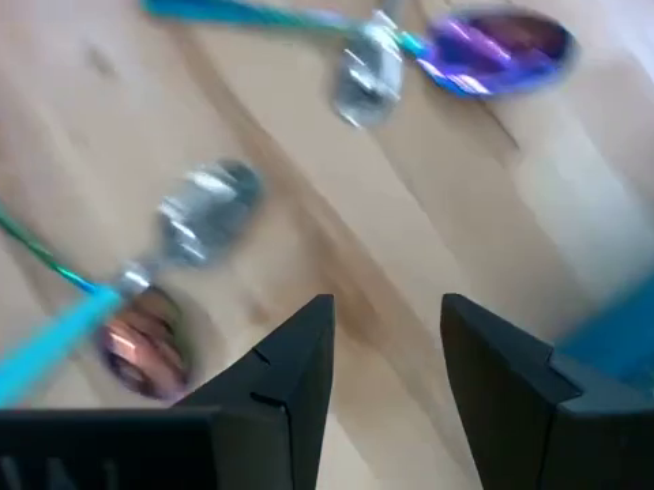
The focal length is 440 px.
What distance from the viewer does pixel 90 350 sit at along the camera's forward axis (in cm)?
21.7

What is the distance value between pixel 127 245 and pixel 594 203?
0.225 metres

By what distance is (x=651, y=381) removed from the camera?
0.177m

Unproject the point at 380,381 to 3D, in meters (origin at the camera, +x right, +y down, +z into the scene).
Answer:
(0.025, 0.064, 0.207)

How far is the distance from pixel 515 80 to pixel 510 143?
0.031m

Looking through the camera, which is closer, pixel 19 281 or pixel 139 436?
pixel 139 436

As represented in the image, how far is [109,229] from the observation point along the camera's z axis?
0.220m

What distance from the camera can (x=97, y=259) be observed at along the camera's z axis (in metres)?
0.220

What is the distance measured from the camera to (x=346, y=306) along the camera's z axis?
210mm

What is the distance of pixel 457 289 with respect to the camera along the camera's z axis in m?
0.208

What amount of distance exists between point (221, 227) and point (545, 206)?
0.155 meters

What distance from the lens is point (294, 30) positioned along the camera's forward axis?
0.721 ft

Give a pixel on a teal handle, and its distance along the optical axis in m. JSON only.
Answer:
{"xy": [4, 217], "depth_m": 0.224}

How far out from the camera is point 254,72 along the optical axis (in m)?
0.220

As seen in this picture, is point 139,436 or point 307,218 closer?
point 139,436

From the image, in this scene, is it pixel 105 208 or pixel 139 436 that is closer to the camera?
pixel 139 436

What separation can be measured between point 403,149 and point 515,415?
16.2cm

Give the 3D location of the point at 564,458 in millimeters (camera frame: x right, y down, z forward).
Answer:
(31, 28, 57)
